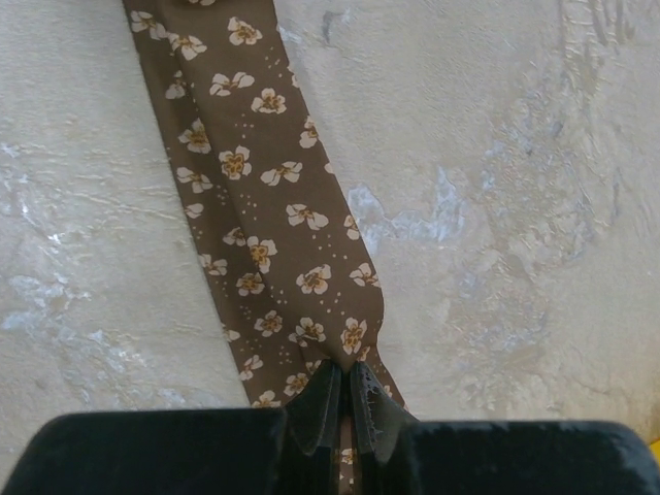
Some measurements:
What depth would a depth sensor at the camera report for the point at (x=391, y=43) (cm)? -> ~17.5 centimeters
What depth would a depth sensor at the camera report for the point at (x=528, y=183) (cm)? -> ~20.3 centimeters
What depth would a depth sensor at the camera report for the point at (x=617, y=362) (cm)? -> ~24.2 centimeters
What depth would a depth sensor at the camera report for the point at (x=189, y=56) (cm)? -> ~14.3 centimeters
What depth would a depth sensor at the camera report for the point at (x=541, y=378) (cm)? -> ~23.2 centimeters
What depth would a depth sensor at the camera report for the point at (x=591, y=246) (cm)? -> ~22.0 centimeters
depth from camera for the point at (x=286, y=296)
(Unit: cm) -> ~13.9 centimeters
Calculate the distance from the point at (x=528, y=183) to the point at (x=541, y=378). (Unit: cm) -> ~10.6 centimeters
